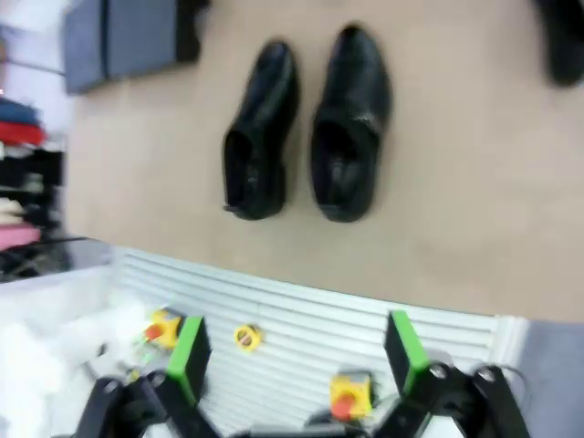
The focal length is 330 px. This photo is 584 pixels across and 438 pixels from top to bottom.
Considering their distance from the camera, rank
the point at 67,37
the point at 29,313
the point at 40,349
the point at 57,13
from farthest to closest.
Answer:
the point at 57,13 → the point at 29,313 → the point at 67,37 → the point at 40,349

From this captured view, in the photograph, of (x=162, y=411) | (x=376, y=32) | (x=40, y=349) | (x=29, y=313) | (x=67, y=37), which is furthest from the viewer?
(x=29, y=313)

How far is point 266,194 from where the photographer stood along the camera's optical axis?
0.433 metres

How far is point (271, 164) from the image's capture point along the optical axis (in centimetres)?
42.9

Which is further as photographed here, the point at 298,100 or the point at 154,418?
the point at 298,100

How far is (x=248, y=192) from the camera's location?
440 millimetres

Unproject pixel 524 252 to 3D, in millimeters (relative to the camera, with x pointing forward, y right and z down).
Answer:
(353, 301, 34)

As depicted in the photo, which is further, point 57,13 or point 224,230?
point 57,13

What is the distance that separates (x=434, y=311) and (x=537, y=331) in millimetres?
910

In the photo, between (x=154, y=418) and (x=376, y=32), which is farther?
(x=376, y=32)

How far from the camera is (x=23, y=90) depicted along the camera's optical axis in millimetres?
3117

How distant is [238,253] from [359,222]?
0.211m

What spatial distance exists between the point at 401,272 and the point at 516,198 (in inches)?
7.35

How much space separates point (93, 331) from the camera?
2.299ft

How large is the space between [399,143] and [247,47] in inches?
11.88

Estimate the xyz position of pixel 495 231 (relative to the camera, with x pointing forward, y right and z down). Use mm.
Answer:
(369, 262, 7)

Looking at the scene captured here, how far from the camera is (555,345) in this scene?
98.5 cm

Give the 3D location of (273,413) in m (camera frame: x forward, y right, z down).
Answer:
(0.710, -0.045, 0.455)

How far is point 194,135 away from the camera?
0.562 meters

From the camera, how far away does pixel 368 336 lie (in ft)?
1.956

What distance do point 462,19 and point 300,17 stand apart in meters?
0.250

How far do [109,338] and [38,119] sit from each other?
1.342 metres

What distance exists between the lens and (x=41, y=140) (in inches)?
53.69
